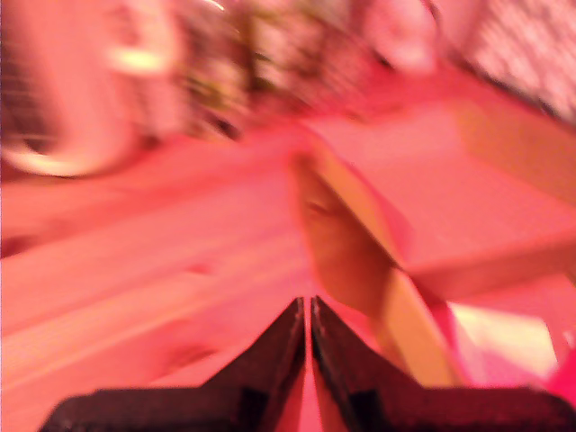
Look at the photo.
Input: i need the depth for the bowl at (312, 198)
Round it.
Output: Not in this picture.
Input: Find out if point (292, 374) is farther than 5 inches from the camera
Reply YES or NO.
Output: NO.
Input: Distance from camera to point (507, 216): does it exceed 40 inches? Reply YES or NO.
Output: NO.
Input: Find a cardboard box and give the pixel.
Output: (361, 260)
